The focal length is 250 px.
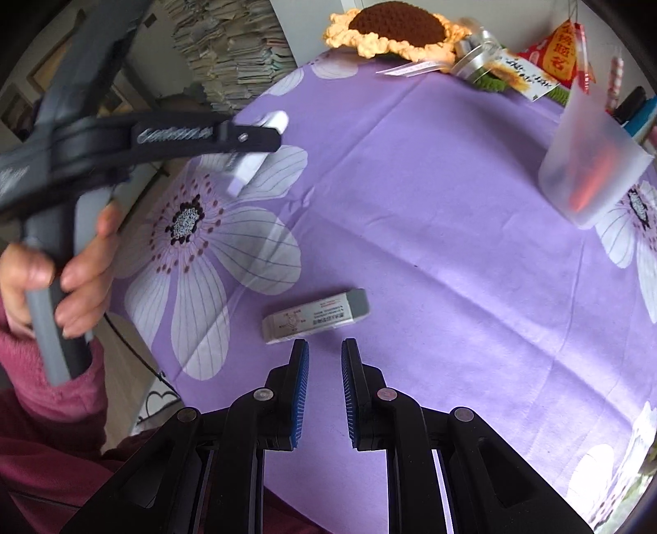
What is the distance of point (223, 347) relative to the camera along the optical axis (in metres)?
0.15

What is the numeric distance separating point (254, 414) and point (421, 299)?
0.10 m

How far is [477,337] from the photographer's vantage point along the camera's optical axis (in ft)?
0.39

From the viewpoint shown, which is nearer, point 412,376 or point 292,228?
point 412,376

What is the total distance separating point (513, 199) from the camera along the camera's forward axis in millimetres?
136

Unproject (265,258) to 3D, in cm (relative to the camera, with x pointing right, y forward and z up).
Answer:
(-4.0, 16.6, 1.5)

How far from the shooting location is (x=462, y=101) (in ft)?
0.59

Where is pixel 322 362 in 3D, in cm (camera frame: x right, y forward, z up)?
(-0.2, 13.5, -4.5)

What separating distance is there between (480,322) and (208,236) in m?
0.20

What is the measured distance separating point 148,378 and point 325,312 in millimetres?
1034

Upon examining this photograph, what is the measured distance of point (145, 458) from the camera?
0.141 feet

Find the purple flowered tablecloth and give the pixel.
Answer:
[431, 214]

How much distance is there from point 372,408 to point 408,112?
23.3cm

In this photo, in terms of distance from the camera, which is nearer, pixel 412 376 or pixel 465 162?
pixel 412 376

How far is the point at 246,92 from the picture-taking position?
97.3 centimetres

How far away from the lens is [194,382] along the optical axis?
0.490ft

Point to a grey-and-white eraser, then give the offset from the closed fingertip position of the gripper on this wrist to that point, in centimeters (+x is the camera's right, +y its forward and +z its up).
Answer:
[316,315], offset (-0.6, 0.6, 1.8)

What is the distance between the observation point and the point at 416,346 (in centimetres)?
12.5

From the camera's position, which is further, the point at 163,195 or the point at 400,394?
the point at 163,195
